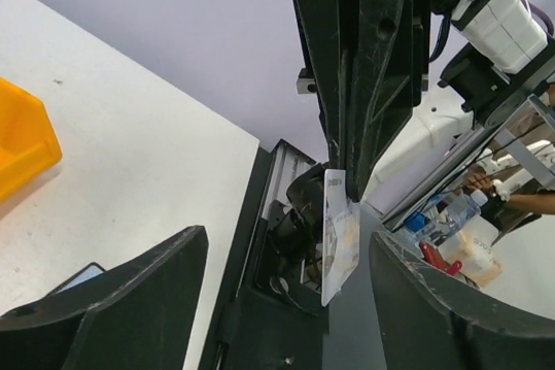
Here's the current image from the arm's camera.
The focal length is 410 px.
<question>Answer left or right: which side of the orange bin at 14,139 is the hand on in the photo? Format: JSON</question>
<answer>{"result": "right"}</answer>
<question>The white credit card at 341,227 is where the orange bin at 14,139 has to end up. Which way does it move, left or right? Format: JSON</question>
<answer>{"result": "right"}</answer>
<question>The white credit card at 341,227 doesn't move, so does the orange bin at 14,139 have to travel farther from the camera or closer to the camera to get to it? Format: JSON</question>
<answer>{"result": "closer"}</answer>
